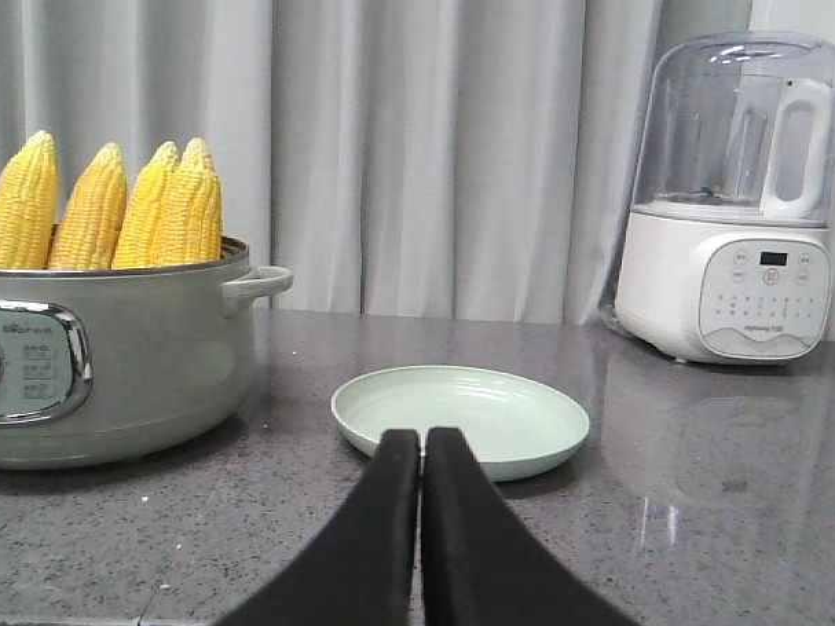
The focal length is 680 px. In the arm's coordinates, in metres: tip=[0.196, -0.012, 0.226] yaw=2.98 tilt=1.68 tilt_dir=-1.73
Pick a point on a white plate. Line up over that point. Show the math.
White plate: pixel (522, 427)
Spot straight below the gripper: below the image
Gap right in the image ≈ 0.090 m
Gap up in the image ≈ 0.389 m
Image right, in the arm's axes = (cos(yaw), sin(yaw)) = (cos(2.98), sin(2.98)) = (-0.987, 0.161)
Image up, in the arm's axes = (-sin(yaw), cos(yaw)) = (-0.161, -0.987)
Move = gap right × image right + gap up × image up = 0.090 × (-0.987, 0.161) + 0.389 × (-0.161, -0.987) = (-0.151, -0.369) m
Goal = tip + move = (0.196, -0.012) + (-0.151, -0.369) = (0.045, -0.381) m
Length of the move = √((-0.151)² + (-0.369)²) = 0.399 m
Lined up before moving (within 0.02 m)? 0.399 ≥ 0.02, so no
